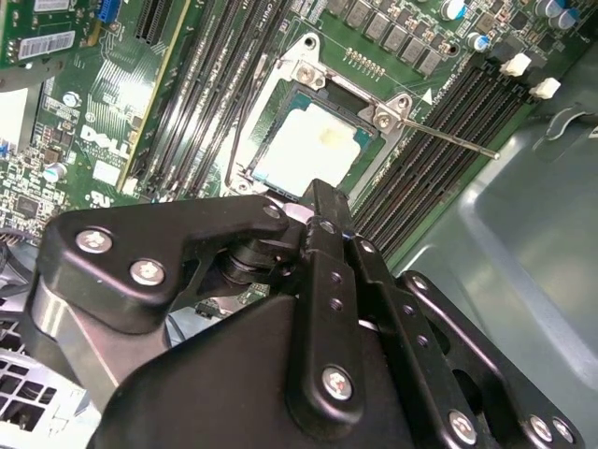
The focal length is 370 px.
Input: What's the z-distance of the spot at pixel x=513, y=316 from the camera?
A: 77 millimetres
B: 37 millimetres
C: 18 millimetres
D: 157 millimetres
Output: D
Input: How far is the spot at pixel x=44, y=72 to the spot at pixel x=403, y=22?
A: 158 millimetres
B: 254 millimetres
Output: A
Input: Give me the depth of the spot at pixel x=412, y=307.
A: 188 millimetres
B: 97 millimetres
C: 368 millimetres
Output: B
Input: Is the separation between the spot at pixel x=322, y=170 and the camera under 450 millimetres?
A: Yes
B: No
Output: A
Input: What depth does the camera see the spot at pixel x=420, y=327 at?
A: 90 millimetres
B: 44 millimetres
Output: A
